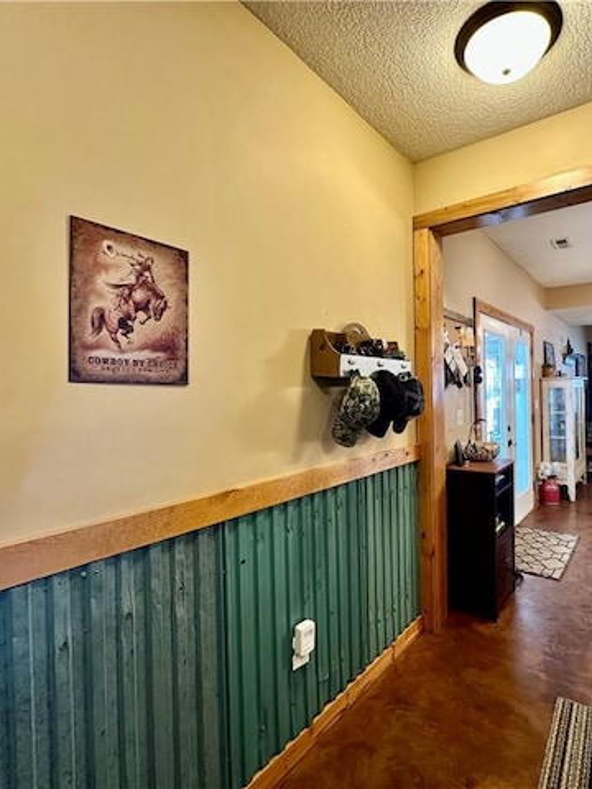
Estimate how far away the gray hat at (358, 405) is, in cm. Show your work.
Endpoints: (373, 381), (336, 444)
True size: about 30.6 cm
Apparent size = sqrt((373 - 336)^2 + (444 - 381)^2) = 73 px
Focal length: about 430 px
Distance = focal length * true size / apparent size = 430 * 30.6 / 73 = 180.2 cm
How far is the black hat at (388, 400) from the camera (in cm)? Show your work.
Endpoints: (386, 370), (382, 437)
True size: about 30.7 cm
Apparent size = sqrt((386 - 382)^2 + (437 - 370)^2) = 67 px
Distance = focal length * true size / apparent size = 430 * 30.7 / 67 = 197.0 cm
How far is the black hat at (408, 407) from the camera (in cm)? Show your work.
Endpoints: (408, 374), (401, 433)
True size: about 28.1 cm
Apparent size = sqrt((408 - 401)^2 + (433 - 374)^2) = 59 px
Distance = focal length * true size / apparent size = 430 * 28.1 / 59 = 204.8 cm
